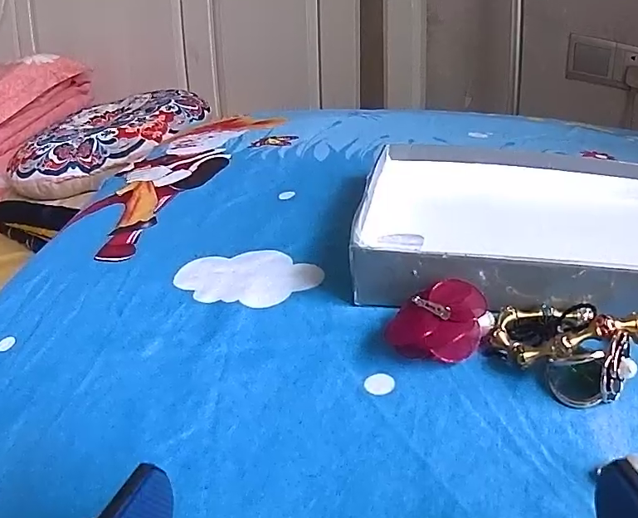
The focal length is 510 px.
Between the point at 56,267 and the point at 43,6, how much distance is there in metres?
1.234

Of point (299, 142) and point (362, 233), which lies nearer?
point (362, 233)

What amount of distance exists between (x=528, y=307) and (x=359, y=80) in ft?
2.653

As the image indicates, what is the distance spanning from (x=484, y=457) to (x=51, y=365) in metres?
0.216

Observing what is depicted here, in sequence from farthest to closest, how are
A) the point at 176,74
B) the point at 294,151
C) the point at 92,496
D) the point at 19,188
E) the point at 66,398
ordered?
the point at 176,74, the point at 19,188, the point at 294,151, the point at 66,398, the point at 92,496

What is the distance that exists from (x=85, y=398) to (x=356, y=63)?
86.6 centimetres

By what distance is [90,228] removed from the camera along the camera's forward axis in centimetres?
38.7

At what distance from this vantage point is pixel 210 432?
0.194 meters

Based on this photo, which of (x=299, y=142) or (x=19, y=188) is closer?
(x=299, y=142)

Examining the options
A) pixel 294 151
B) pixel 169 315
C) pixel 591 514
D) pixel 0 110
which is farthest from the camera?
pixel 0 110

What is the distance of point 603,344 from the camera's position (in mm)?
183

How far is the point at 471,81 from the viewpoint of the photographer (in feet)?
3.010

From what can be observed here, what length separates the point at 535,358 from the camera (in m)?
0.198

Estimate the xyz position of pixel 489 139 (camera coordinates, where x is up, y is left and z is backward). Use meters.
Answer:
(0.130, -0.176, -0.510)

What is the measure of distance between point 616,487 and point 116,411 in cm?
19.6

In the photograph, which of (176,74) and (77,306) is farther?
(176,74)

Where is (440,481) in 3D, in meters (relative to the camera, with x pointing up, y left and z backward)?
(-0.078, -0.042, -0.164)

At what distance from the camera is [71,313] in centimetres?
28.2

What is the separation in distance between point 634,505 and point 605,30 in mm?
950

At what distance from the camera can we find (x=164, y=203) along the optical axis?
16.24 inches

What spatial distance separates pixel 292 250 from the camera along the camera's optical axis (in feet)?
1.046

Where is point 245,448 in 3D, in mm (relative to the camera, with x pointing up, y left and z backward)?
(-71, 29, -186)

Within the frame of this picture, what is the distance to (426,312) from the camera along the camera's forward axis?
0.710ft
